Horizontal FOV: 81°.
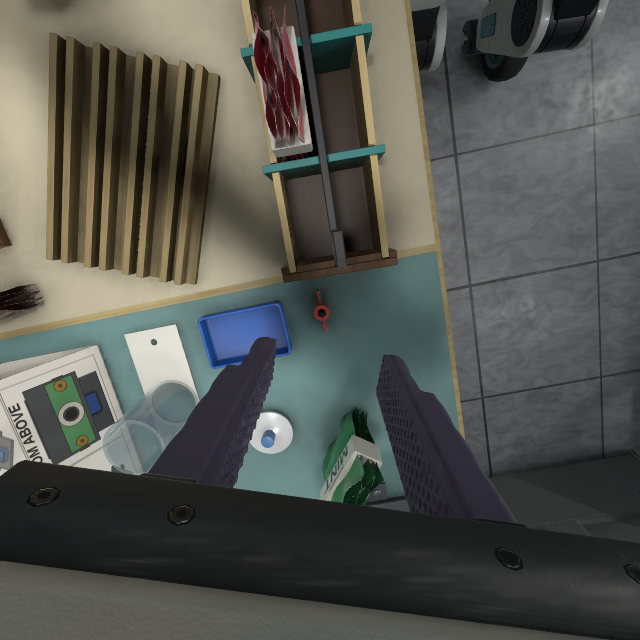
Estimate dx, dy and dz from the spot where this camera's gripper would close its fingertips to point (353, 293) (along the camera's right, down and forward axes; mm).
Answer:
(32, -54, 193)

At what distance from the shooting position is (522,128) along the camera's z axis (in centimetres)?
108.4

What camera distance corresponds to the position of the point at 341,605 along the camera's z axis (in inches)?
2.16

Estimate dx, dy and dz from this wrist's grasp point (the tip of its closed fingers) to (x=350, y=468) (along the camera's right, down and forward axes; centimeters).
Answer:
(2.4, 11.0, 13.4)

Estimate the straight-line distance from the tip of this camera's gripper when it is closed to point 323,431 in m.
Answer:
0.256

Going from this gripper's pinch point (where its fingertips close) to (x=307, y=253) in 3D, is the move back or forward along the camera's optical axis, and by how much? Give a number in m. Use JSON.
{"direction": "forward", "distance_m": 0.169}

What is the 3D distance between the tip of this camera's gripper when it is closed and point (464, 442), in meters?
0.095

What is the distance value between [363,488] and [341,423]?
11.3cm

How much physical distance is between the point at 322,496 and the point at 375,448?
0.072 meters

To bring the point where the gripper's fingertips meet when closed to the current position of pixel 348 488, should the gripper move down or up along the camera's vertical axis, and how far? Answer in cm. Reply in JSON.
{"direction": "down", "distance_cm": 11.9}

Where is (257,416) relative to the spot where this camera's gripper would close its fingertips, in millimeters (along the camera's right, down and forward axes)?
(-31, 15, -48)

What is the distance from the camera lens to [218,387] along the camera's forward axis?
0.137m

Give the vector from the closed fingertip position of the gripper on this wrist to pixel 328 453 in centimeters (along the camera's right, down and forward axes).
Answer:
(0.6, 12.8, 22.2)

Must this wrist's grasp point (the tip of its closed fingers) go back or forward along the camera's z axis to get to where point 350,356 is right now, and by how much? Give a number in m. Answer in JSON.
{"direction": "forward", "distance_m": 0.210}

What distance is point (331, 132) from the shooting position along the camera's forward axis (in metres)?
0.349

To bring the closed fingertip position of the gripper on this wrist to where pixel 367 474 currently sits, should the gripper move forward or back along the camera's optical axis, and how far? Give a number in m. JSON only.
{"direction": "forward", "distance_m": 0.119}

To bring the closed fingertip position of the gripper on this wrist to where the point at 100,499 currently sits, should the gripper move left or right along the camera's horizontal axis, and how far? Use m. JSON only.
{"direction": "left", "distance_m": 0.043}

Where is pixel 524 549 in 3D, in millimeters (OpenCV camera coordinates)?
(38, 43, 69)

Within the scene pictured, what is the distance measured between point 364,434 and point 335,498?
7.1 cm

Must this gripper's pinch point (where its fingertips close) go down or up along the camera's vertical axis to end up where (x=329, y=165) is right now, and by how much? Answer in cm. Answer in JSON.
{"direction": "up", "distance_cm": 15.7}
